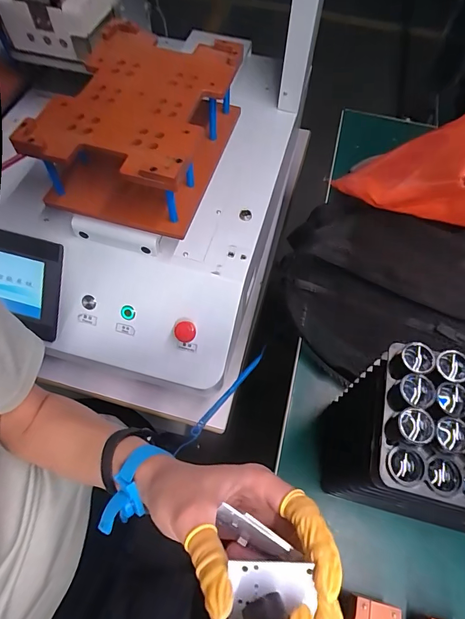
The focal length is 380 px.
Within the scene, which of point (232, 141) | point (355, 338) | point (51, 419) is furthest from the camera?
point (232, 141)

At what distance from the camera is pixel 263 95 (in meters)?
0.725

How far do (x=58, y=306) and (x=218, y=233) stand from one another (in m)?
0.258

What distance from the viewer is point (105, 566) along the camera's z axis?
464 mm

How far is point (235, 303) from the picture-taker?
0.507m

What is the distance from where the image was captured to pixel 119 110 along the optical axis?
0.466 meters

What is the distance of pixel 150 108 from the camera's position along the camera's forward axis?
47.2 cm

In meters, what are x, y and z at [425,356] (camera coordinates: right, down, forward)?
(0.135, 0.033, 0.263)

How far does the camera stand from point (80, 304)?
21.73 inches

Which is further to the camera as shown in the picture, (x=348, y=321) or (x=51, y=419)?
(x=348, y=321)

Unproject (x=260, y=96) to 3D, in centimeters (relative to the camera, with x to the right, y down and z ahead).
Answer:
(5.4, -40.2, 72.6)

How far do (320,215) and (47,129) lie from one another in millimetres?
354

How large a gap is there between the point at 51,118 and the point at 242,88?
1.394 feet

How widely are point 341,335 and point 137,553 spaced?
1.242 ft

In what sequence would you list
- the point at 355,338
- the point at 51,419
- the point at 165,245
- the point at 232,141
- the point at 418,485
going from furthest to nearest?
the point at 232,141 → the point at 165,245 → the point at 355,338 → the point at 51,419 → the point at 418,485

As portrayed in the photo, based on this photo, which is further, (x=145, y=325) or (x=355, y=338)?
(x=145, y=325)

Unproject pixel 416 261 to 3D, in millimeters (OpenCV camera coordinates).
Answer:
(223, -58, 458)

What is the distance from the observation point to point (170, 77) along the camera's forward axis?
49.7 cm

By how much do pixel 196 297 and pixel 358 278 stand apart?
21.3 centimetres

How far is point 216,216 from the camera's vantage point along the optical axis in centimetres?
56.6

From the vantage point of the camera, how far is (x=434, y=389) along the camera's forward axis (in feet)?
0.817

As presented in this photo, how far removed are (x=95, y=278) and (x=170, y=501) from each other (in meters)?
0.371

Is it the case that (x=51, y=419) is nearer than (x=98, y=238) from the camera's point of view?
Yes
